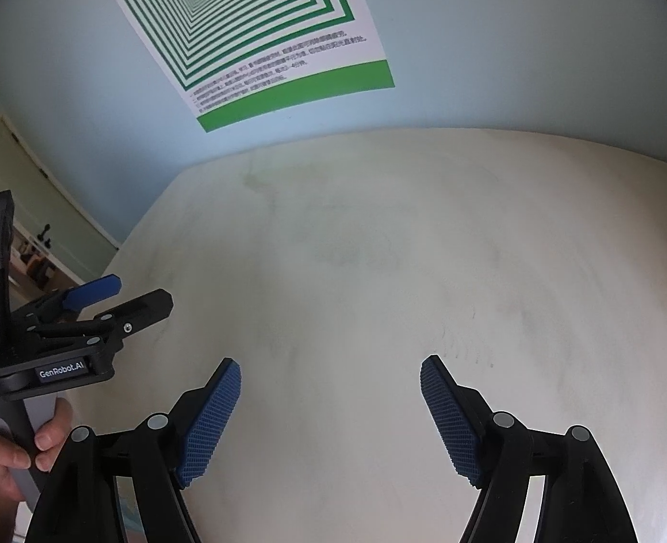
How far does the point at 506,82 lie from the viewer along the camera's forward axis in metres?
0.324

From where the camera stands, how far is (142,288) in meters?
0.356

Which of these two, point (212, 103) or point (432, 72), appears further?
point (212, 103)

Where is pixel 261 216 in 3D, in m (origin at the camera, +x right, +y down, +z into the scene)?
(-0.084, -0.065, 0.337)

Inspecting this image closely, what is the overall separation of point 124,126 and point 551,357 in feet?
3.145

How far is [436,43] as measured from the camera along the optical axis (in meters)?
0.322

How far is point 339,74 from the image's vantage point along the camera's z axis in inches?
15.89

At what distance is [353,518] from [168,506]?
16.0 cm

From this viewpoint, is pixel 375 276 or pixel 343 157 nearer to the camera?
pixel 375 276

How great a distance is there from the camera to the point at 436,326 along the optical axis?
201 mm

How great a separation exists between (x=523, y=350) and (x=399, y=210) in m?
0.166

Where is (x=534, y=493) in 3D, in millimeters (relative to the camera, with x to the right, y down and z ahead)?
(128, 137, 112)

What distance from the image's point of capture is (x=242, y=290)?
0.930ft

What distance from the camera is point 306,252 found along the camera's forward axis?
281mm

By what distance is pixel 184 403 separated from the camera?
78mm

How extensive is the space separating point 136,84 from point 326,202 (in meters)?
0.611

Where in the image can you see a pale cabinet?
(19, 198)

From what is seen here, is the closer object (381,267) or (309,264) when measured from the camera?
(381,267)
